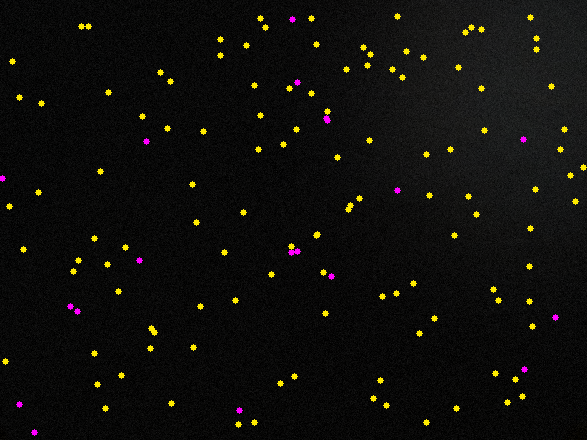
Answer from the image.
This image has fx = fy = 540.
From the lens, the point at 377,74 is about 243 millimeters away.
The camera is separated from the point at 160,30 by 266 millimeters.
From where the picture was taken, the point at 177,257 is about 177 millimeters away.
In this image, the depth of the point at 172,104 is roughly 230 millimeters.
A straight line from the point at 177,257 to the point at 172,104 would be 81 millimeters long.
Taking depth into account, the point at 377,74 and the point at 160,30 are 108 millimeters apart.
